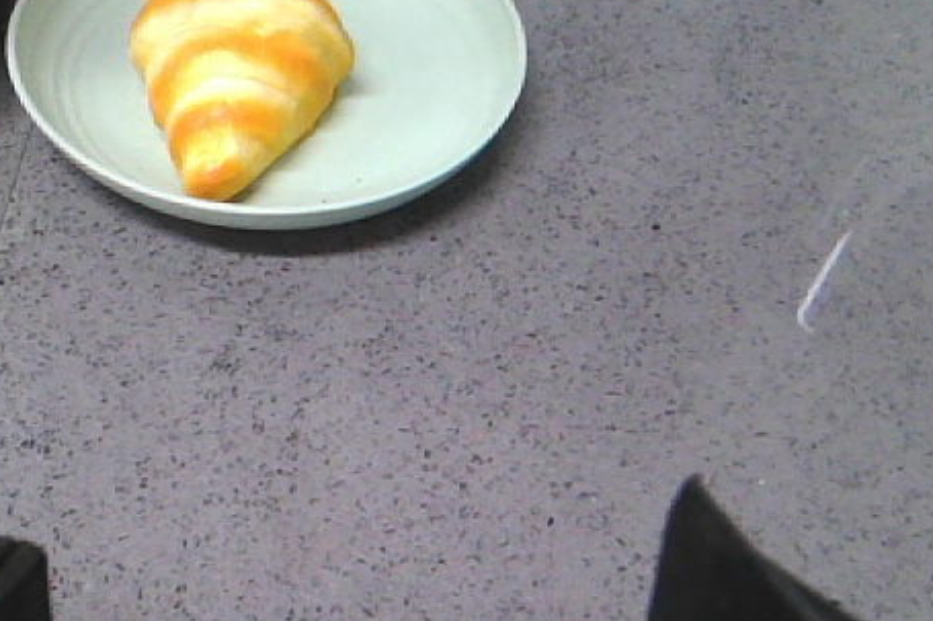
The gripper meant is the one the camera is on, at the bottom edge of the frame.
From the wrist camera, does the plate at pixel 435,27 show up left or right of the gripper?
Right.
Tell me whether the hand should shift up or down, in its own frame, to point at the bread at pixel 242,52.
Up.
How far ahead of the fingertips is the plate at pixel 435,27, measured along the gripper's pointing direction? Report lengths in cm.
34.2 cm.
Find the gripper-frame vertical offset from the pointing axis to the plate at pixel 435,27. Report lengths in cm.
Up: 4.0 cm.
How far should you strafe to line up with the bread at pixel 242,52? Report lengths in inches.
Left: 1.3 in.
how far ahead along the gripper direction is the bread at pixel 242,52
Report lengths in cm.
27.0 cm.
